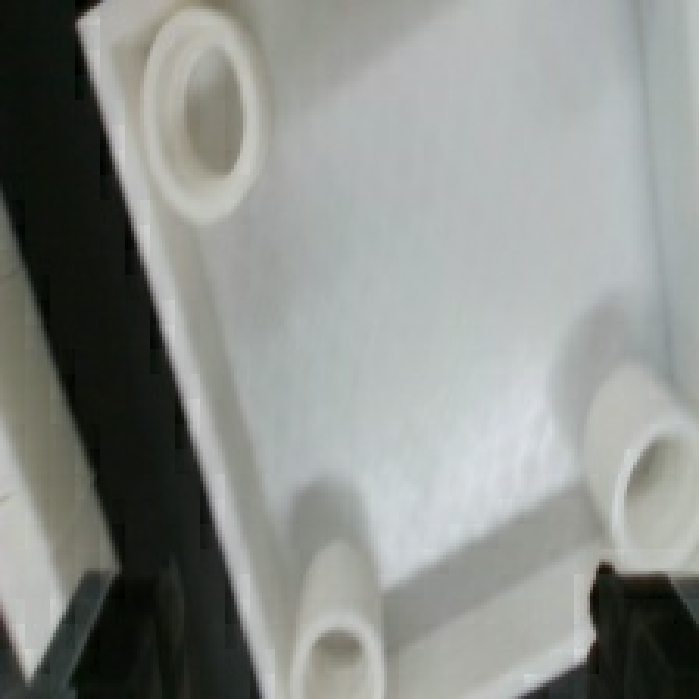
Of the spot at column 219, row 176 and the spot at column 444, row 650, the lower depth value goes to the spot at column 219, row 176.
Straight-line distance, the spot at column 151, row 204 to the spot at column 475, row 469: 12.8 centimeters.
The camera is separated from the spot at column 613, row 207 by 17.6 centimeters.
